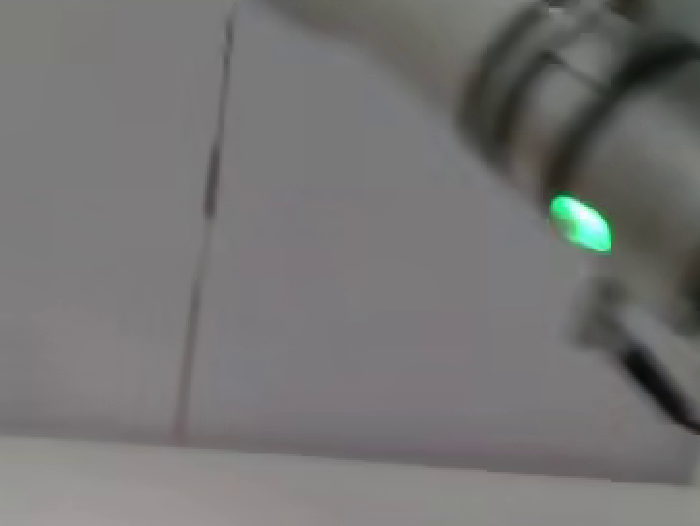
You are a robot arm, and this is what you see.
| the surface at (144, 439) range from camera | 774 mm |
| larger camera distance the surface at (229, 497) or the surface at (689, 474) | The surface at (689, 474) |
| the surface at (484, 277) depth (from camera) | 793 mm |
